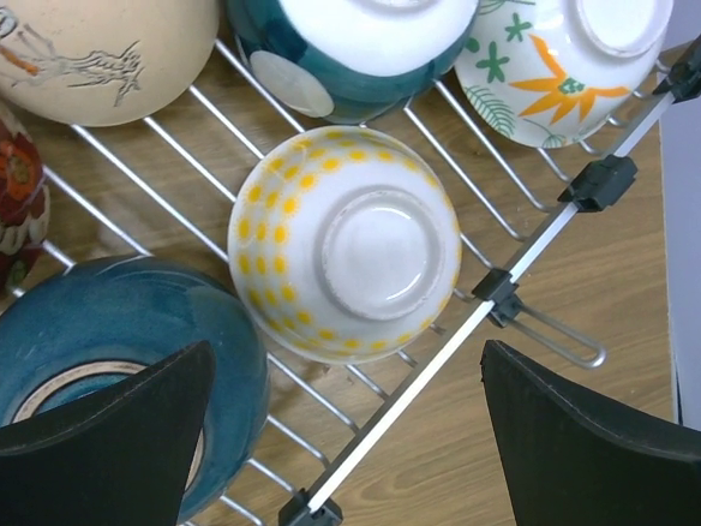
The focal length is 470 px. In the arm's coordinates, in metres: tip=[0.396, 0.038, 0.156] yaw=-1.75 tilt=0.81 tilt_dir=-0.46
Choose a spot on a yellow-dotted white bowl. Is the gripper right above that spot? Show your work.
Yellow-dotted white bowl: pixel (343, 233)
Going straight down, the gripper lands at: (314, 324)
Error right in the image ≈ 0.011 m
Error up in the image ≈ 0.038 m
Image right, in the arm's axes = (cos(yaw), sin(yaw)) = (cos(-1.75), sin(-1.75)) = (-0.178, -0.984)
Image up, in the arm's axes = (-sin(yaw), cos(yaw)) = (0.984, -0.178)
Move = error right × image right + error up × image up = 0.011 × (-0.178, -0.984) + 0.038 × (0.984, -0.178) = (0.035, -0.018) m
Goal = tip + move = (0.396, 0.038) + (0.035, -0.018) = (0.431, 0.020) m
Distance to move = √(0.035² + (-0.018)²) = 0.039 m
Lined up (within 0.02 m)? 0.039 ≥ 0.02, so no
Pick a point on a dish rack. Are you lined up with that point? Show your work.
Dish rack: pixel (311, 515)
Going straight down, the gripper lands at: (314, 324)
Error right in the image ≈ 0.001 m
Error up in the image ≈ -0.098 m
Image right, in the arm's axes = (cos(yaw), sin(yaw)) = (cos(-1.75), sin(-1.75)) = (-0.178, -0.984)
Image up, in the arm's axes = (-sin(yaw), cos(yaw)) = (0.984, -0.178)
Move = error right × image right + error up × image up = 0.001 × (-0.178, -0.984) + (-0.098) × (0.984, -0.178) = (-0.097, 0.016) m
Goal = tip + move = (0.396, 0.038) + (-0.097, 0.016) = (0.299, 0.054) m
Distance to move = √((-0.097)² + 0.016²) = 0.098 m
Lined up (within 0.02 m)? 0.098 ≥ 0.02, so no
